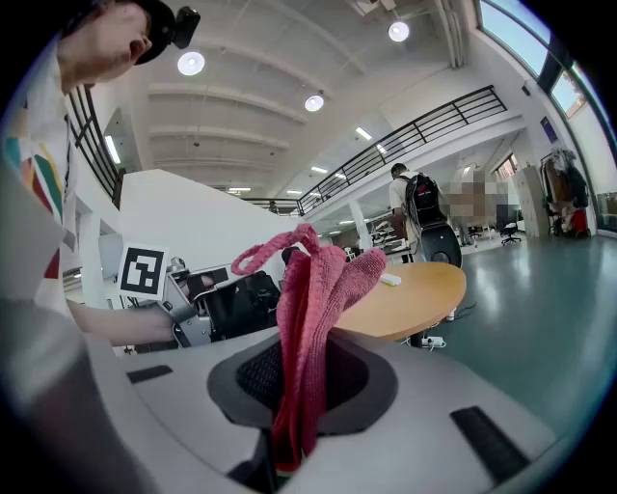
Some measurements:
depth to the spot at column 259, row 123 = 178 in
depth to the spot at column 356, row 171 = 194 in
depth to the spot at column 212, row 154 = 192 in
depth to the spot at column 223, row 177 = 247 in
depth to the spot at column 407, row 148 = 130 in
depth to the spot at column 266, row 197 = 331 in
